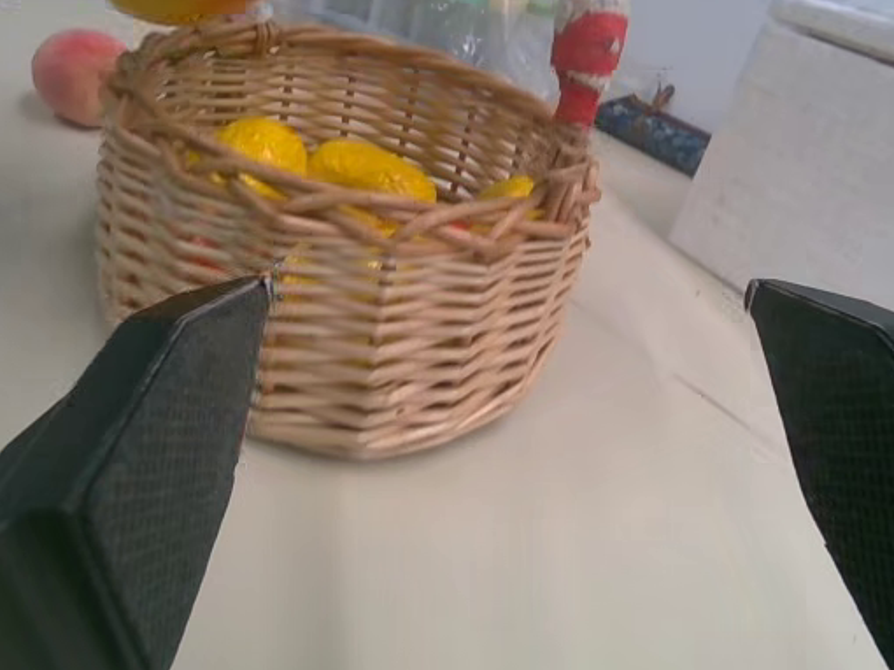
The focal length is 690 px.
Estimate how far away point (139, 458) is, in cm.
6.1
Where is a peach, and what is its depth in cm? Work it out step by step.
Position in the image: (79, 76)
Endpoints: (57, 117), (88, 28)
Apparent size = sqrt((88 - 57)**2 + (117 - 28)**2) = 94 px
True size ~ 5.5 cm
Depth = focal length * true size / apparent size = 690 * 5.5 / 94 = 40.4 cm
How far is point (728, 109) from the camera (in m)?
0.502
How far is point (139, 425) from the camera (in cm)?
6.1
